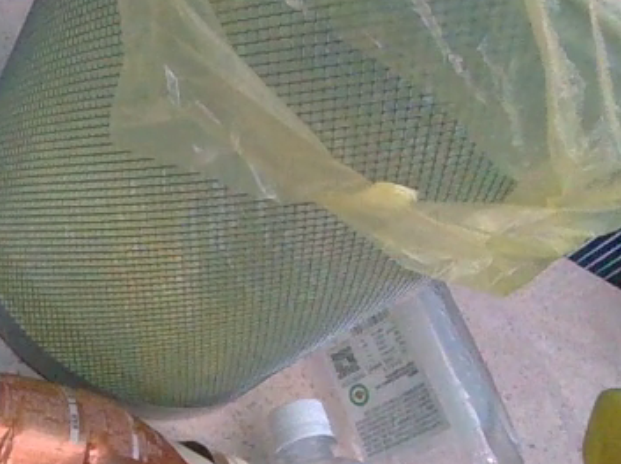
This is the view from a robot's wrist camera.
What is the yellow-green bag at (431,13)'s position relative to the fingertips, in the tool frame? Right 0.043 meters, up 0.032 meters, forward 0.096 meters
